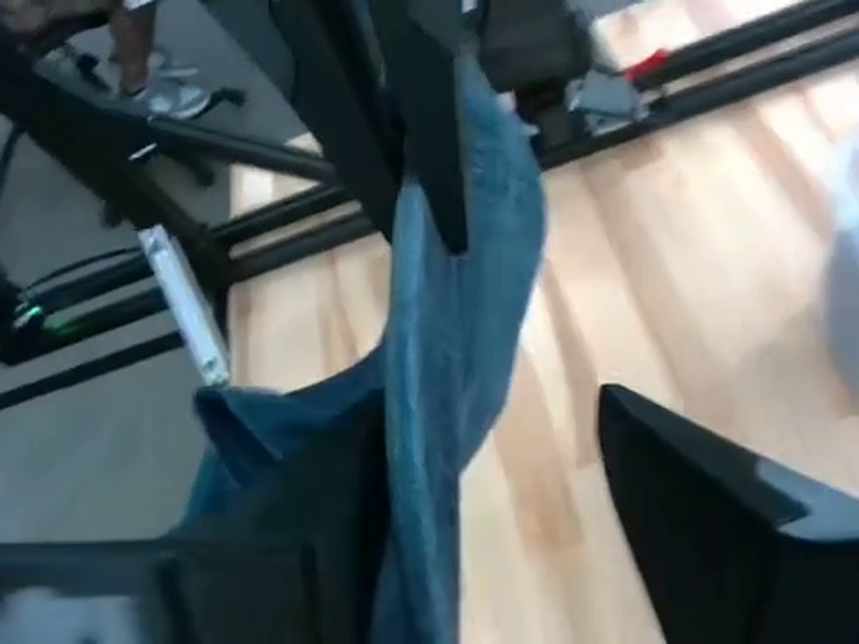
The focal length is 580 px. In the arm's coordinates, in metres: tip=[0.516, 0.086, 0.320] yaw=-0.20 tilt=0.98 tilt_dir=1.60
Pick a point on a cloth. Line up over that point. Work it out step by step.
Cloth: pixel (457, 301)
Where the gripper would land: (633, 613)
Gap right in the picture ≈ -0.008 m
Gap up in the picture ≈ 0.026 m
Picture right, in the arm's axes = (cos(yaw), sin(yaw)) = (cos(-0.20), sin(-0.20)) = (0.980, -0.199)
Picture up, in the arm's axes = (-sin(yaw), cos(yaw)) = (0.199, 0.980)
Move = gap right · picture right + gap up · picture up = -0.008 · (0.980, -0.199) + 0.026 · (0.199, 0.980) = (-0.003, 0.027) m
Target = tip + move = (0.516, 0.086) + (-0.003, 0.027) = (0.513, 0.113) m
Distance to move = √((-0.003)² + 0.027²) = 0.027 m
Lined up before the move (within 0.02 m)? 0.027 ≥ 0.02, so no
